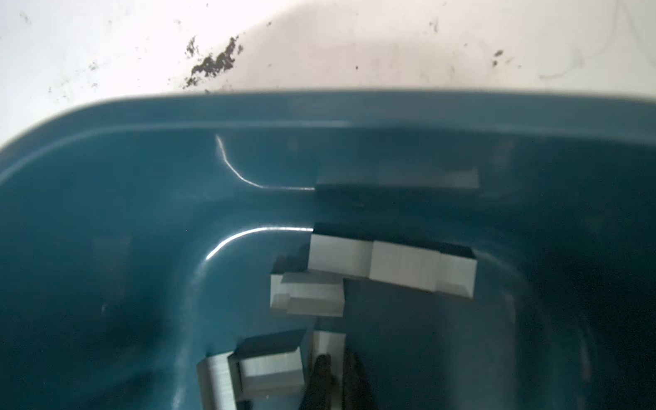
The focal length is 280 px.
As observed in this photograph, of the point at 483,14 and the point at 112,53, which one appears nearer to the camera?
the point at 483,14

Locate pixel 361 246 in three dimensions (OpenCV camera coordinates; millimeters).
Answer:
(12, 13, 94)

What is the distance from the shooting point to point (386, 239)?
0.10 meters

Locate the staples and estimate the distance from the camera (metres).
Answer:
(393, 265), 0.092 metres

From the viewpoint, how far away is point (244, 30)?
0.12 metres

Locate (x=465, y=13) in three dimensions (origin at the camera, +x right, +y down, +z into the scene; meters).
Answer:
(0.051, -0.067, 0.103)

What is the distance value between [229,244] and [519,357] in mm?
104

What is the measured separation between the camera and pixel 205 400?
0.332 feet

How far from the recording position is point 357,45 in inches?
4.37

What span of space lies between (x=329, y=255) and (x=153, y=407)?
0.259 ft

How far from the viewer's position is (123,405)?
0.294 feet

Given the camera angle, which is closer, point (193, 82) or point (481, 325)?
point (481, 325)

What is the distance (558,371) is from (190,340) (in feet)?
0.40

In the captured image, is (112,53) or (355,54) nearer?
(355,54)

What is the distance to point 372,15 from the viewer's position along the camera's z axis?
11.1 cm

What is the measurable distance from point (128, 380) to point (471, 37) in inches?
6.31

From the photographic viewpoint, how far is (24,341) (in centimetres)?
6.5

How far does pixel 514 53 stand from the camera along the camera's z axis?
0.321 ft
